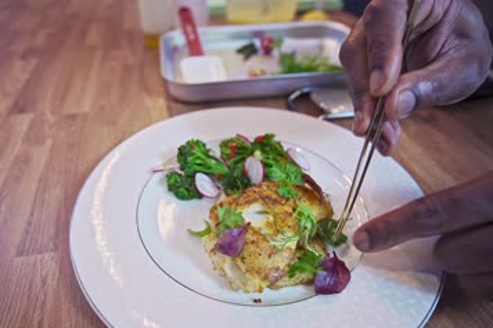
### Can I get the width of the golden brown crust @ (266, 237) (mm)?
~91 mm.

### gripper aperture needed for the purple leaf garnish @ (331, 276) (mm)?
~27 mm.

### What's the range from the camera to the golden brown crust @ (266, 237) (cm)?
~30.6 cm.

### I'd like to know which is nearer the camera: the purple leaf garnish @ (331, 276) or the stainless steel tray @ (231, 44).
The purple leaf garnish.

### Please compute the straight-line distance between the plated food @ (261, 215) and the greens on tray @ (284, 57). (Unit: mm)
~303 mm.

